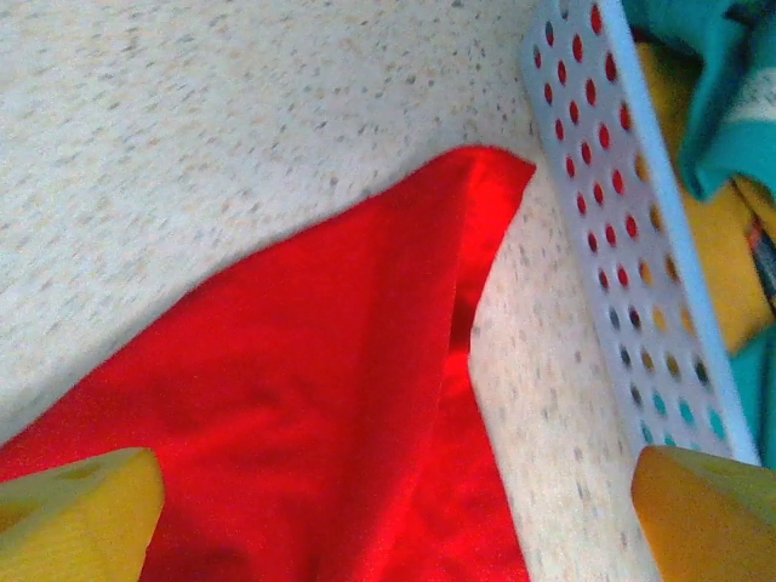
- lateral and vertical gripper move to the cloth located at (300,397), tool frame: 0.039 m to the left, 0.051 m down
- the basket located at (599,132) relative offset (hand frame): 0.063 m to the right, 0.053 m up, 0.086 m forward
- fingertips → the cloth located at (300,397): 0.109 m
